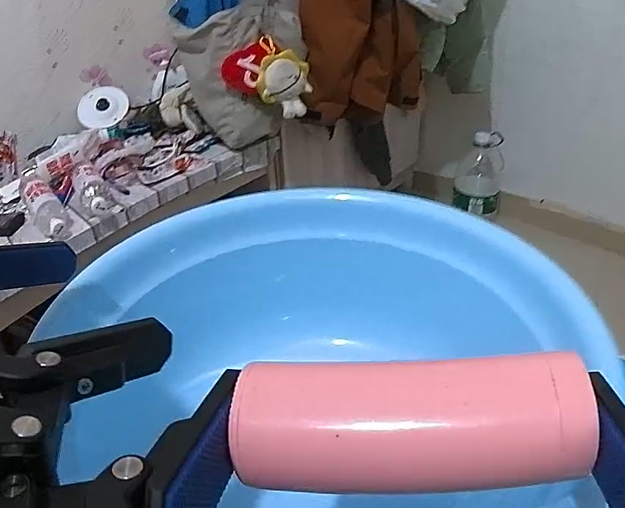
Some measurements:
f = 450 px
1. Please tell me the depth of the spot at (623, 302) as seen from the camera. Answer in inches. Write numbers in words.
Forty-two inches.
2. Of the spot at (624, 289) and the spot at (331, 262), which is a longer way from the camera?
The spot at (624, 289).
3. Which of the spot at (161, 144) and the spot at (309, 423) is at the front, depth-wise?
The spot at (309, 423).
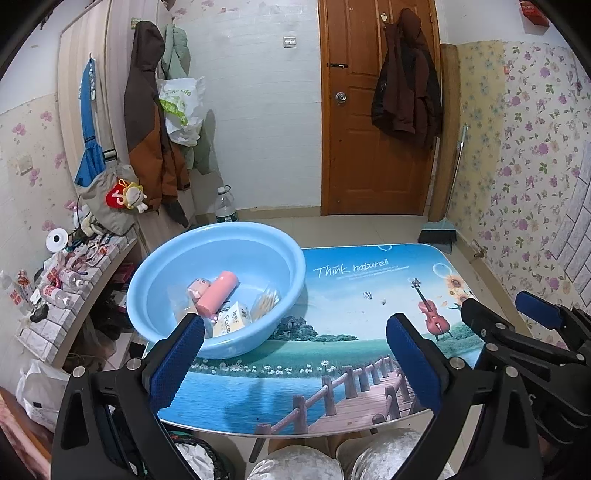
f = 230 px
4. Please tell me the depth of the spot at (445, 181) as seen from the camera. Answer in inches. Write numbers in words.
Fifty-three inches.
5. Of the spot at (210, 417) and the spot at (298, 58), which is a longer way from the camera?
The spot at (298, 58).
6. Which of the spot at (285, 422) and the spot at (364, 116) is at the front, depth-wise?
The spot at (285, 422).
